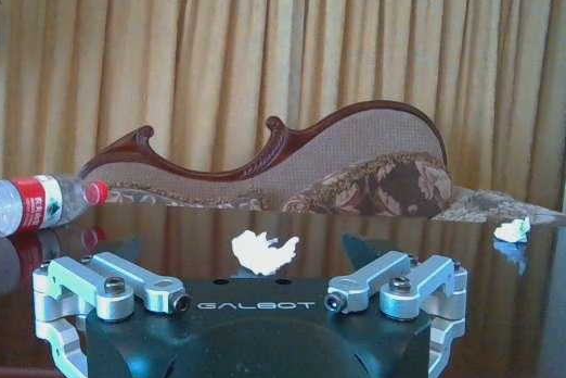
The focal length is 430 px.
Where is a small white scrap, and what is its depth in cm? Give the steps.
Position in the image: (254, 251)
Edge pixels: (232, 249), (293, 258)
Size in the image = √((293 − 232)² + (258 − 249)²) = 62 px
Physical size ≈ 6.3 cm
Distance = focal length × physical size ÷ size in the image = 430 × 6.3 ÷ 62 = 43.7 cm
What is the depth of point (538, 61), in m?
2.538
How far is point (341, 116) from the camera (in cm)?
188.9
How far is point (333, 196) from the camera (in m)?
1.638
